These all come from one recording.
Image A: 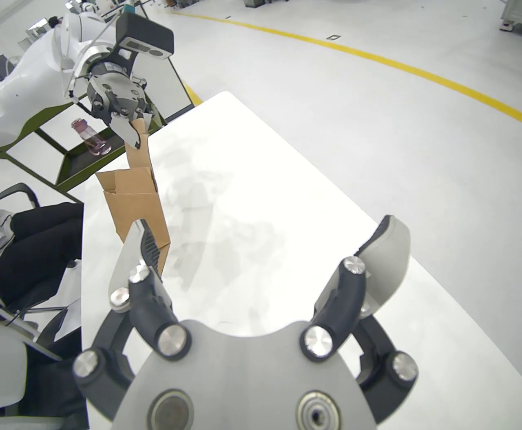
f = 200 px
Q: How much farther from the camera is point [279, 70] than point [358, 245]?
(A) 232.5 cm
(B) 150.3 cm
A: B
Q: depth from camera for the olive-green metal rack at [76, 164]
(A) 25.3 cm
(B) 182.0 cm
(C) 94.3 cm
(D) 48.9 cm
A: C
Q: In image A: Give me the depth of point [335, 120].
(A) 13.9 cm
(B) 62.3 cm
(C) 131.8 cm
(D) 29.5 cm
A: C
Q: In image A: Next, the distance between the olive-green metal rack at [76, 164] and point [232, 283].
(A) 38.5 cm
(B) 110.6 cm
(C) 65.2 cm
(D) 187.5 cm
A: B
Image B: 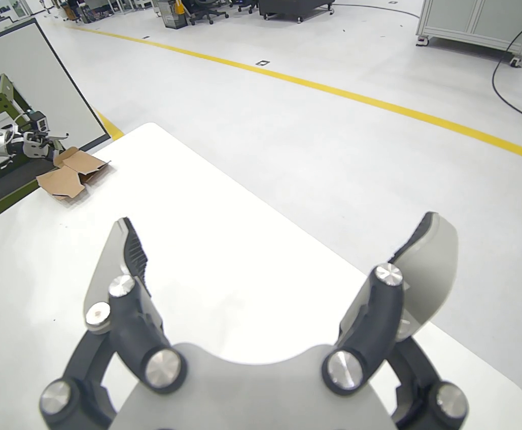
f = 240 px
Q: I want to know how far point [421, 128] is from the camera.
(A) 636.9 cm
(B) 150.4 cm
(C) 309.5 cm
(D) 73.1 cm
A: B
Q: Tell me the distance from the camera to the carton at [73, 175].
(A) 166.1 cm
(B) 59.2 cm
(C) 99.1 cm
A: B
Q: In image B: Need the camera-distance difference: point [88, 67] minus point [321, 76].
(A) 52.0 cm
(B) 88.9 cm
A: A
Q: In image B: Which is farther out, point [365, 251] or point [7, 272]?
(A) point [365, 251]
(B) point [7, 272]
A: A
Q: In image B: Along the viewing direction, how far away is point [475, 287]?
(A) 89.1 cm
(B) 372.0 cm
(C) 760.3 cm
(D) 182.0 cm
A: A
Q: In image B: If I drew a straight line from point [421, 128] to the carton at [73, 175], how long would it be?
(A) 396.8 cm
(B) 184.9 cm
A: B
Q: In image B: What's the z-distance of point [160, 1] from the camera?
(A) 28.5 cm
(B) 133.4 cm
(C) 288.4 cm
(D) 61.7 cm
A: C
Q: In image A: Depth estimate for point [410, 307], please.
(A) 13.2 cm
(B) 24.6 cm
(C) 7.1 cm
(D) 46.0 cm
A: B
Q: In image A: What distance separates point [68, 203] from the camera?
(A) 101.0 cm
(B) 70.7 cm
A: B
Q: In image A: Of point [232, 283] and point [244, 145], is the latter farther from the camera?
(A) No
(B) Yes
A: B
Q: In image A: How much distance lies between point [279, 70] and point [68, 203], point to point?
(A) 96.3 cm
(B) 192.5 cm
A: B
